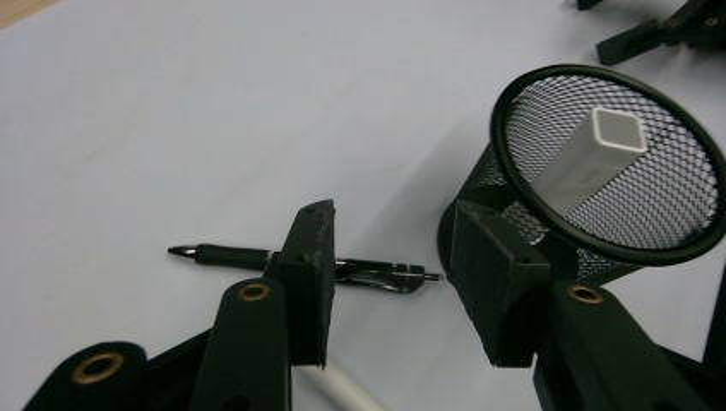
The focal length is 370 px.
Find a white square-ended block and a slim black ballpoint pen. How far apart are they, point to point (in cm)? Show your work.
White square-ended block: pixel (601, 149), depth ≈ 14.3 cm
Slim black ballpoint pen: pixel (237, 257), depth ≈ 19.7 cm
Gap across the image ≈ 16.7 cm
Depth gap = 19.7 - 14.3 = 5.4 cm
Total distance = √(gap across the image² + depth gap²) = √(16.7² + 5.4²) = 17.6 cm
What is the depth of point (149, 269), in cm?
20.0
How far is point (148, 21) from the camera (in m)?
0.30
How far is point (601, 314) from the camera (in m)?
0.06
